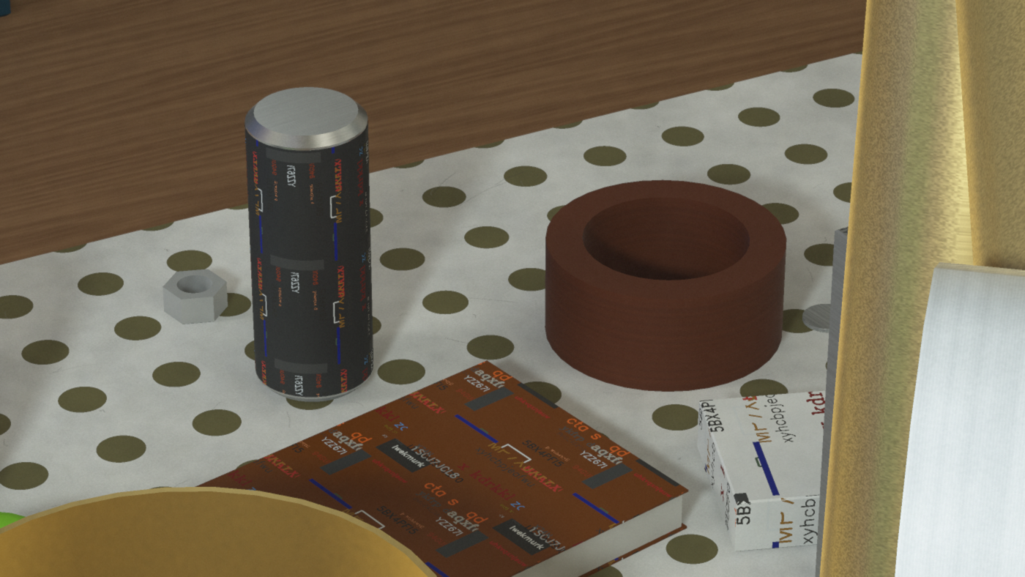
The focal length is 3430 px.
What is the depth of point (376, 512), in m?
1.42
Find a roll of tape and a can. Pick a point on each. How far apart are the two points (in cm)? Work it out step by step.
Roll of tape: pixel (661, 315), depth ~ 151.2 cm
Can: pixel (310, 243), depth ~ 147.8 cm
Difference in the image plane ~ 15.6 cm
Depth difference = 151.2 - 147.8 = 3.4 cm
Distance = sqrt(difference in the image plane**2 + depth difference**2) = sqrt(15.6**2 + 3.4**2) = 16.0 cm
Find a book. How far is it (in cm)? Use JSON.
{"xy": [480, 481], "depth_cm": 143.5}
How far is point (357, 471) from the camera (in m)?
1.44
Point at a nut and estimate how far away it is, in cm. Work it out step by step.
Pixel: (195, 296)
Edge pixels: (163, 299), (226, 294)
Apparent size = sqrt((226 - 163)**2 + (299 - 294)**2) = 63 px
Physical size ~ 2.9 cm
Depth = focal length * physical size / apparent size = 3430 * 2.9 / 63 = 157.9 cm
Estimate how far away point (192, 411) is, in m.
1.52
